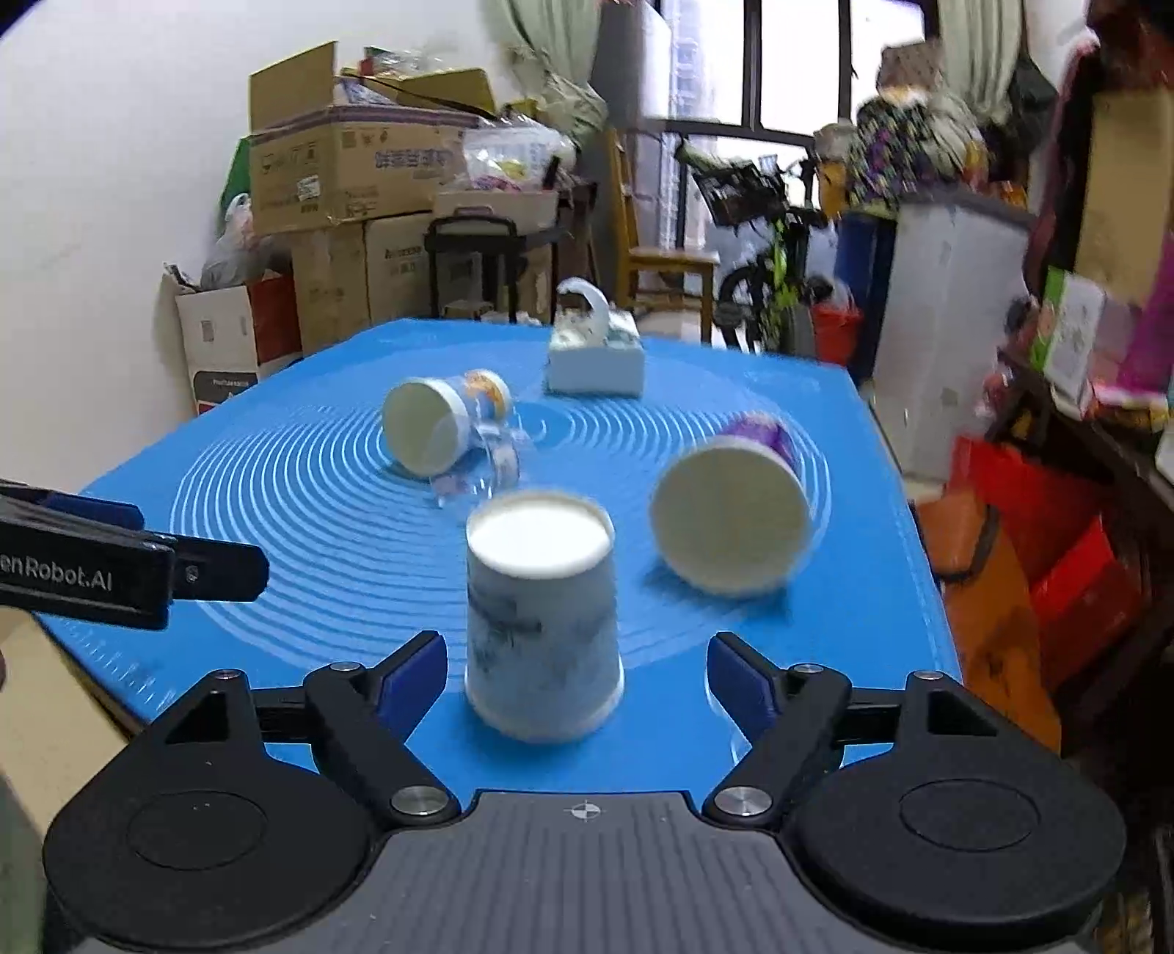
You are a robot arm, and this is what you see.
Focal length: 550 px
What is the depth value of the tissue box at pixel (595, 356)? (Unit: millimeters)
496mm.

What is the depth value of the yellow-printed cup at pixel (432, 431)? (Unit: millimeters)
360mm.

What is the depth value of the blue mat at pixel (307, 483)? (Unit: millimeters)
371mm.

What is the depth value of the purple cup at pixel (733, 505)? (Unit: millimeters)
259mm.

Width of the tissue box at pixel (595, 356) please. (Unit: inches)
3.4in.

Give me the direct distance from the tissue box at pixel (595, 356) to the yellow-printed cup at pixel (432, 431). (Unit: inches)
7.8in.

